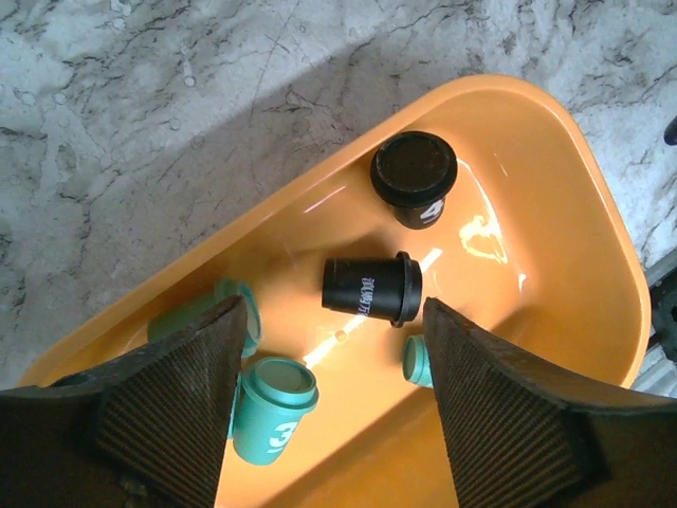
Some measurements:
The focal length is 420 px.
Estimate depth: pixel (512,183). Measure in m. Answer in a sentence.
Looking through the camera, pixel (512,183) is about 0.208 metres away.
Estimate depth: pixel (345,231). Measure in m. Answer in a sentence.
Looking through the camera, pixel (345,231) is about 0.210 metres away.
Estimate depth: pixel (260,22). Measure in m. Answer in a sentence.
Looking through the camera, pixel (260,22) is about 0.190 metres away.
